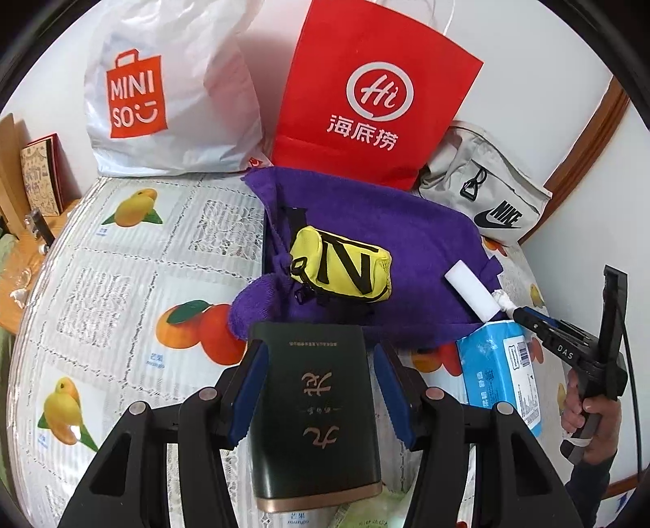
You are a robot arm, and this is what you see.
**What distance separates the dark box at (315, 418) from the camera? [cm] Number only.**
12.7

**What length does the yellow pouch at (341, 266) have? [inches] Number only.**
4.1

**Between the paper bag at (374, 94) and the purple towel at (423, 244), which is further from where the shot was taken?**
purple towel

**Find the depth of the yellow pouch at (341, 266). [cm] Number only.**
24.6

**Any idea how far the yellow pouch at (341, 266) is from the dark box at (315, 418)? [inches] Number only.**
6.0

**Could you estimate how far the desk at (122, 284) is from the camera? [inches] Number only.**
7.2

